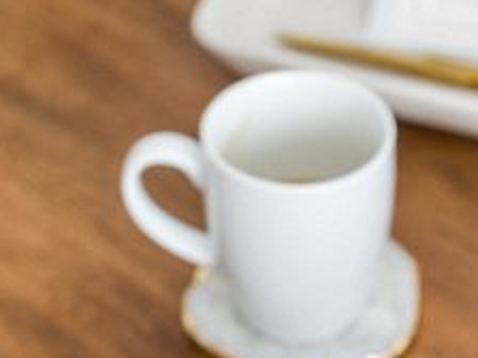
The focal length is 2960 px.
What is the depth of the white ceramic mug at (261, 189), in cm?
136.4
